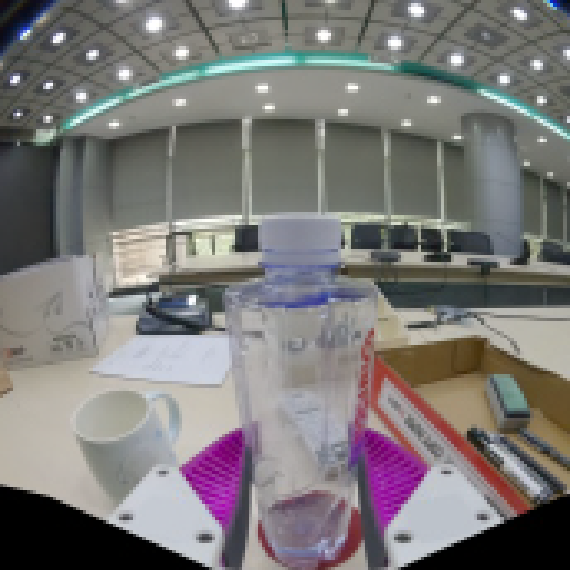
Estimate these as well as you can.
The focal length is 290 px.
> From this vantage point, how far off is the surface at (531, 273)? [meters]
1.662m
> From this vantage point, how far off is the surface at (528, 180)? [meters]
5.300m
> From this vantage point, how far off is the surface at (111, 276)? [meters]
4.690m
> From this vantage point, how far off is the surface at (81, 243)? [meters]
3.803m
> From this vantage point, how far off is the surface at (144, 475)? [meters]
0.174m
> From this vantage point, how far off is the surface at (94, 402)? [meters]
0.214m
